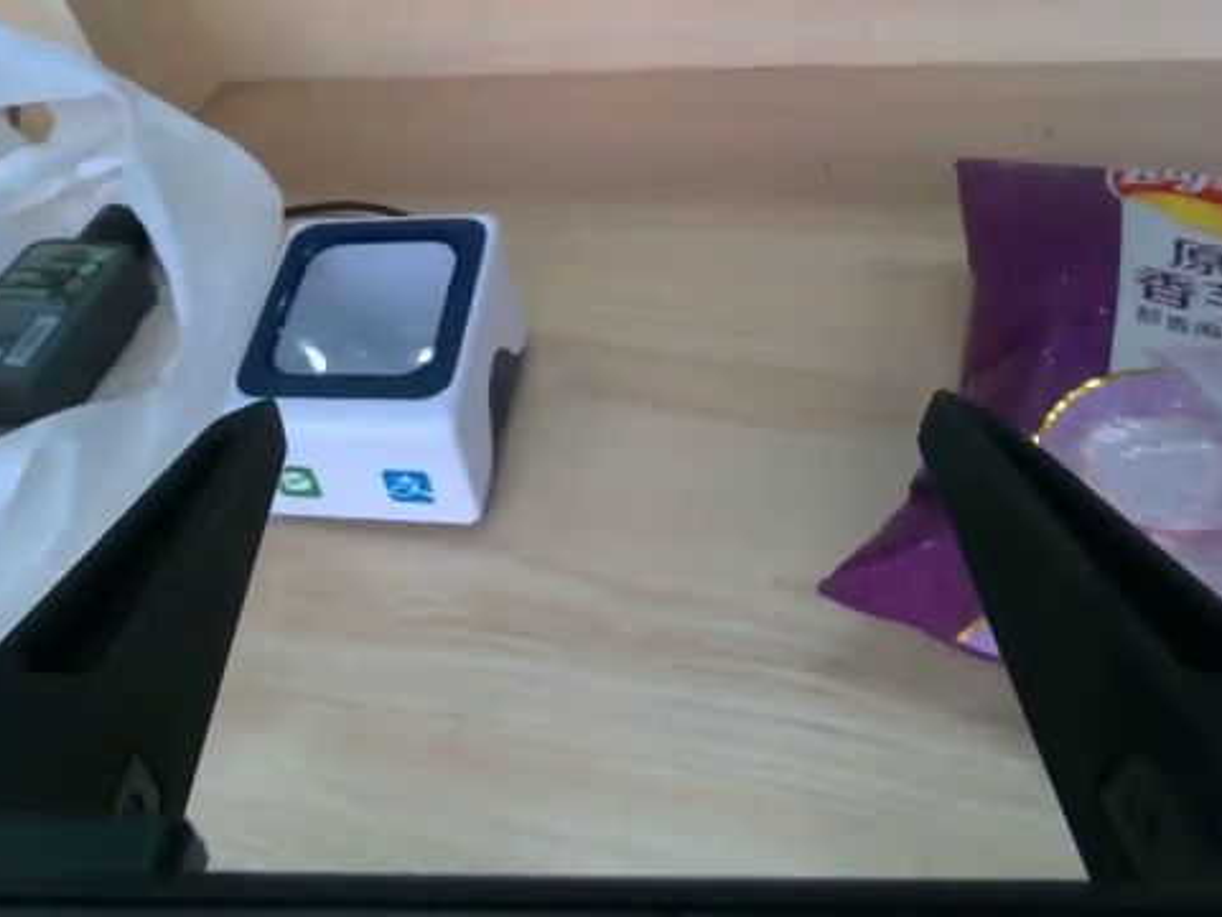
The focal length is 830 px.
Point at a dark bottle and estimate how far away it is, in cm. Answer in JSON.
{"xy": [36, 312], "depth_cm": 39.4}
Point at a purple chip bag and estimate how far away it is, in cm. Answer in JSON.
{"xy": [1200, 419], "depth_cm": 23.4}
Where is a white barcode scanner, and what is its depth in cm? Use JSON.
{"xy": [383, 370], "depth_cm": 30.1}
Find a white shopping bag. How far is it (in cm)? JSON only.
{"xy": [11, 541], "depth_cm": 24.8}
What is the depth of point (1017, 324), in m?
0.269
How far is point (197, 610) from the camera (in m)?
0.091
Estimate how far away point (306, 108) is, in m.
0.563
